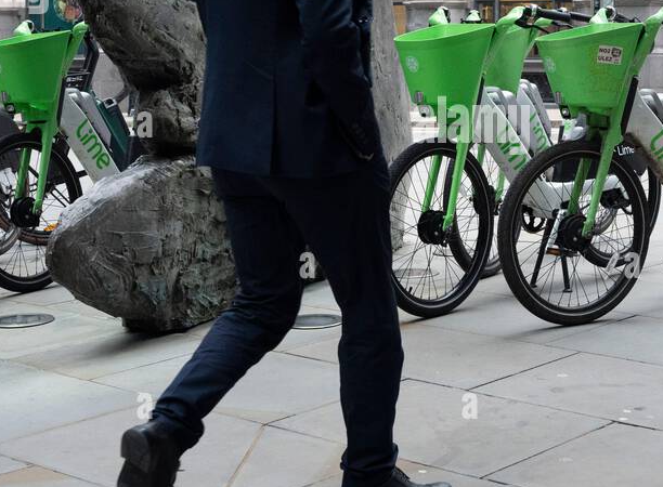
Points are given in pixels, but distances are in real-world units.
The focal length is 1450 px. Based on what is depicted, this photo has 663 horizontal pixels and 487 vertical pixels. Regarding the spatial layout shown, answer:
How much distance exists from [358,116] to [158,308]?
120 inches

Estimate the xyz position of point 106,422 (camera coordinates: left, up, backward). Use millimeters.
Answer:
(773, -619, -5152)

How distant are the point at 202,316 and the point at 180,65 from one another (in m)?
1.18

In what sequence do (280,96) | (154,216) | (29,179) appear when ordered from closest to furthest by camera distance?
(280,96) → (154,216) → (29,179)

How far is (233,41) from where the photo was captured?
3.75m

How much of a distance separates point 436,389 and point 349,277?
1741 mm

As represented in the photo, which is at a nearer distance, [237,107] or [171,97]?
[237,107]

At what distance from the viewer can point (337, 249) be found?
380cm

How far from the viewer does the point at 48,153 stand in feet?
25.6

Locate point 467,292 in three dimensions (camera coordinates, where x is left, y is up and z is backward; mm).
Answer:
(-652, -237, -6937)

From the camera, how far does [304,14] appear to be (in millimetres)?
3577

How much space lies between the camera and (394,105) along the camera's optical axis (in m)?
8.22

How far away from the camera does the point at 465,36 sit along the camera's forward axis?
21.0 feet

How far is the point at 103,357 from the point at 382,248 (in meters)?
2.64

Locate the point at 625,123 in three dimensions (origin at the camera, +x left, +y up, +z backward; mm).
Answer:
(-1341, 545, -6512)

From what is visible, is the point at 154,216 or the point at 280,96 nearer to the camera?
the point at 280,96

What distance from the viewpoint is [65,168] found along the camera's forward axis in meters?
8.02

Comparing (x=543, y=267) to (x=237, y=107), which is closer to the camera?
(x=237, y=107)

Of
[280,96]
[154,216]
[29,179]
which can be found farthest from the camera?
[29,179]

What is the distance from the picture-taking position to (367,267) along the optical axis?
383 centimetres

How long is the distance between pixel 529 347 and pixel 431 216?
2.78ft

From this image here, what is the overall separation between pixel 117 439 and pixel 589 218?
2483mm

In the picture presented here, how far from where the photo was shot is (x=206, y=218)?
6713 mm
